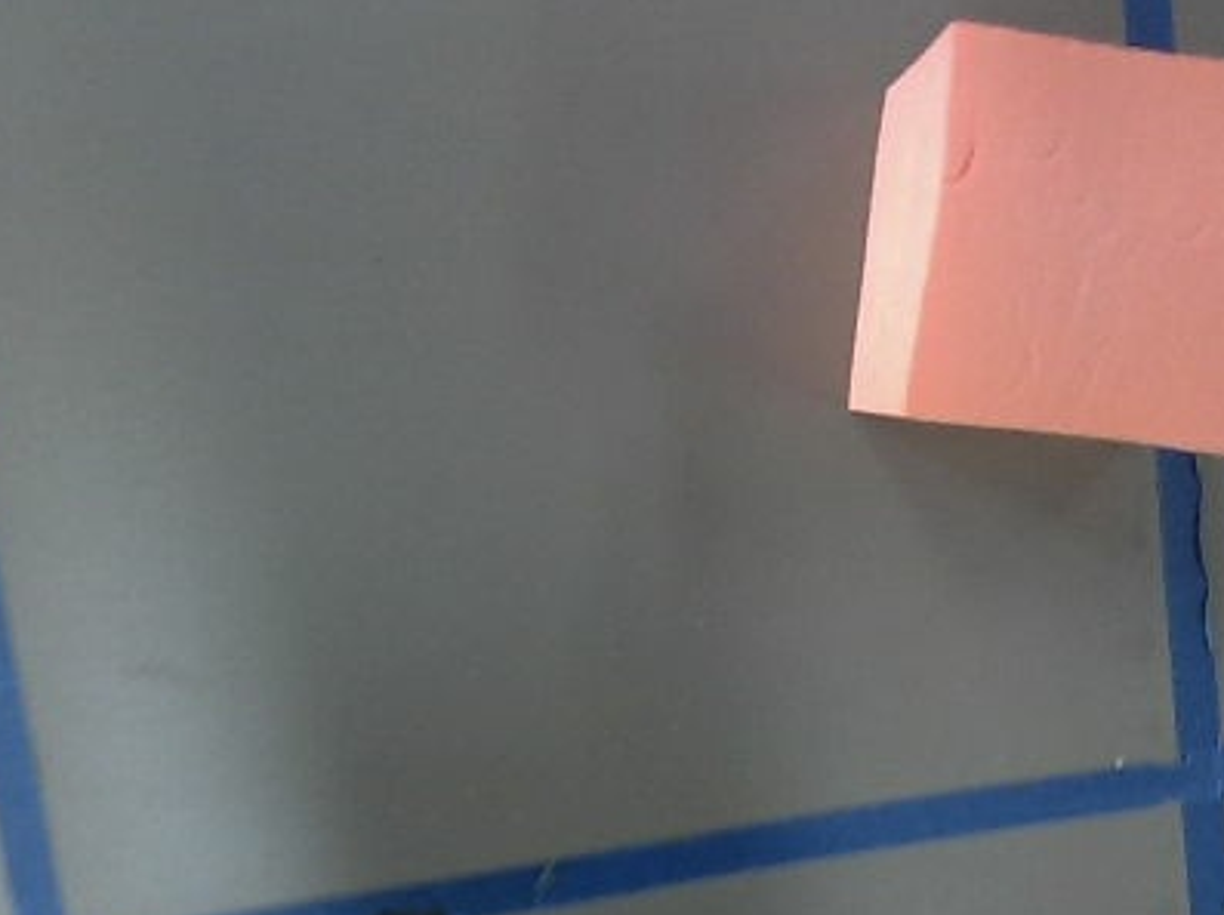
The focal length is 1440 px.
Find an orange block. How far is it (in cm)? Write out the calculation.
Pixel: (1077, 204)
Opposite edges: (1050, 430), (1099, 47)
Span in pixels = sqrt((1099 - 1050)^2 + (430 - 47)^2) = 386 px
Real span: about 6.1 cm
Depth = focal length * real span / span in pixels = 1440 * 6.1 / 386 = 22.8 cm
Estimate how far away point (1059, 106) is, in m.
0.230
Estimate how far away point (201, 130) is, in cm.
27.3
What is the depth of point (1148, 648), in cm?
30.7
